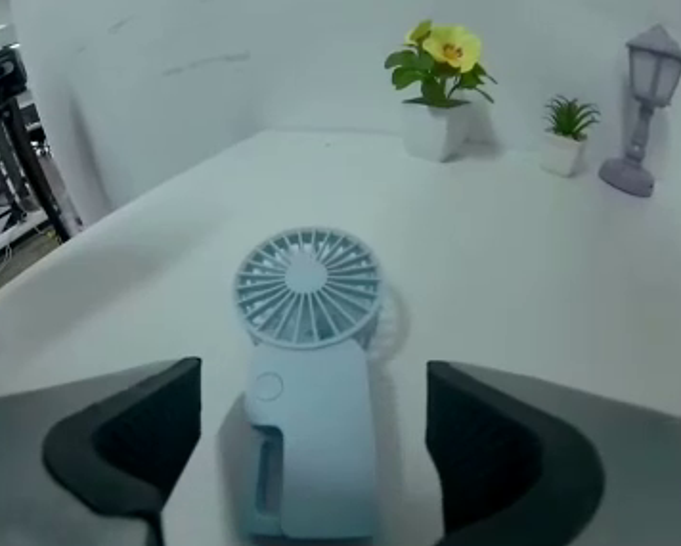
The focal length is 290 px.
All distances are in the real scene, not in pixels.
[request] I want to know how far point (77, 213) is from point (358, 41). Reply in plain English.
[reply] I'd say 171.4 centimeters.
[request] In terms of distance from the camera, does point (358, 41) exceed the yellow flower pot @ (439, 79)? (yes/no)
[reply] Yes.
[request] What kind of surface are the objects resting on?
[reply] They are resting on a plain white surface.
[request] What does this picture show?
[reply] A pale blue handheld fan lies between two dark gripper fingers, with a yellow flower in a white pot, a small green potted plant and a grey lantern ornament behind it.
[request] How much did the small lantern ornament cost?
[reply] The photo doesn't show what the lantern ornament cost, so I can't tell.
